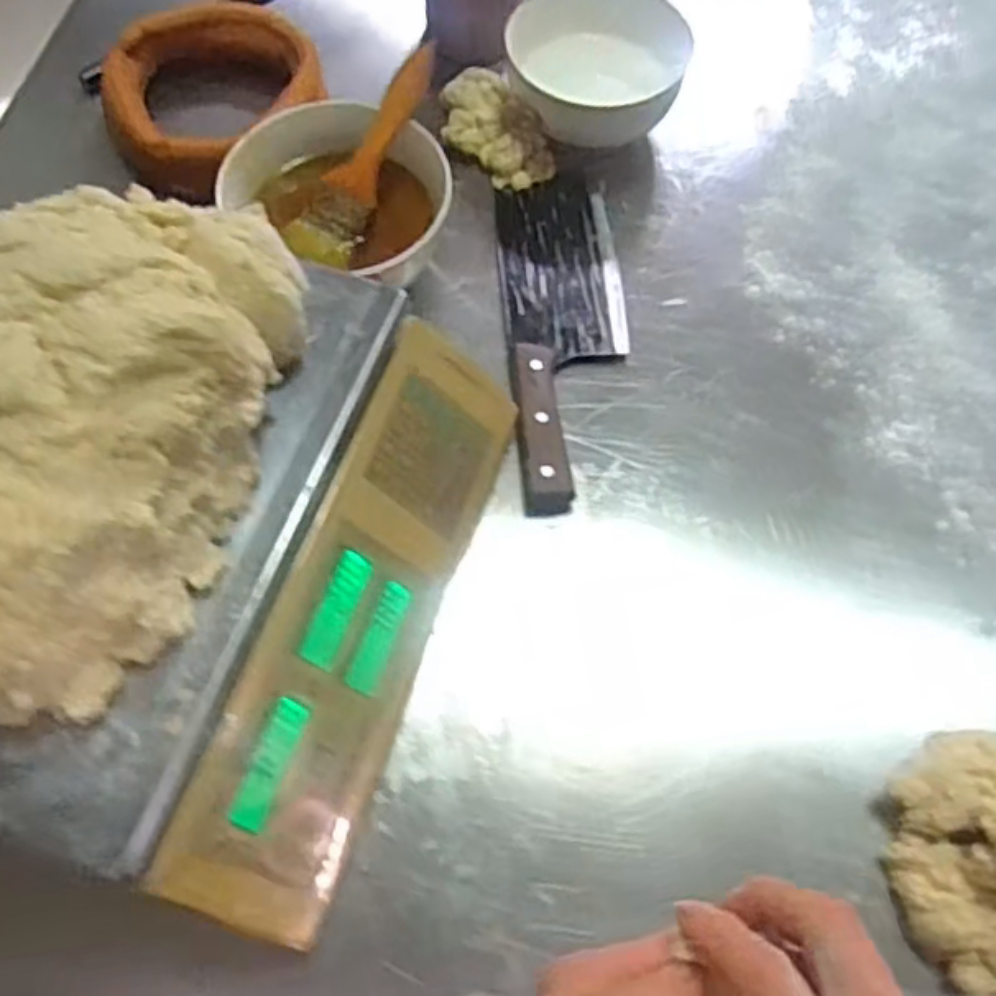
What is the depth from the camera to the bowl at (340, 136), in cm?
65.2
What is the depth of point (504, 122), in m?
0.714
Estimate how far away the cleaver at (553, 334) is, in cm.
65.5
